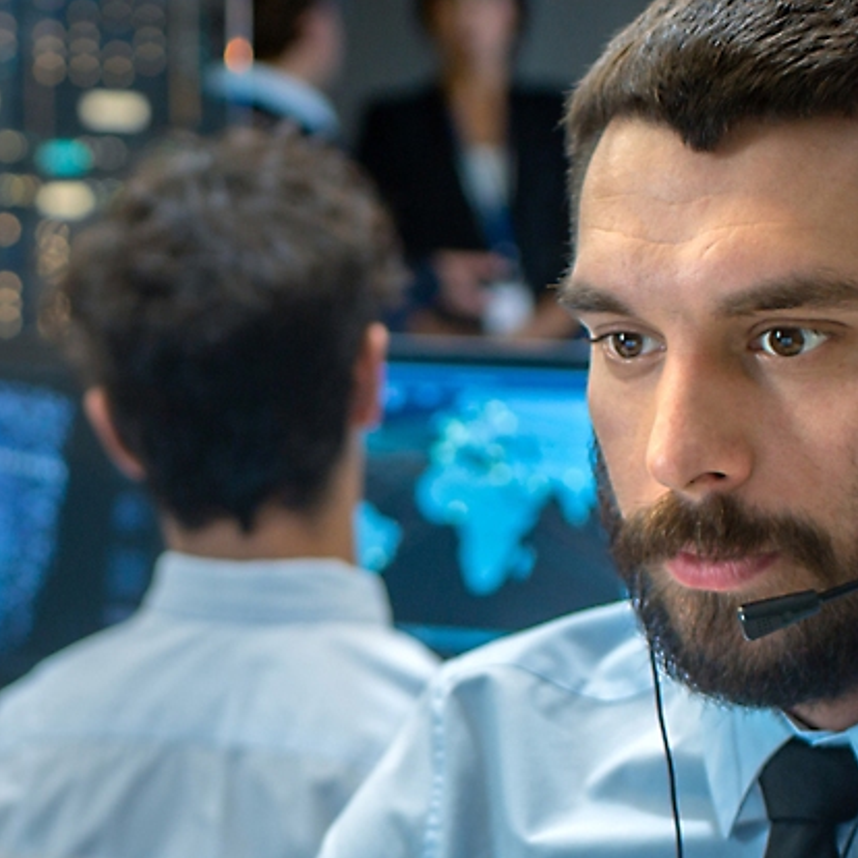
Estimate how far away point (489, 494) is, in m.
1.818
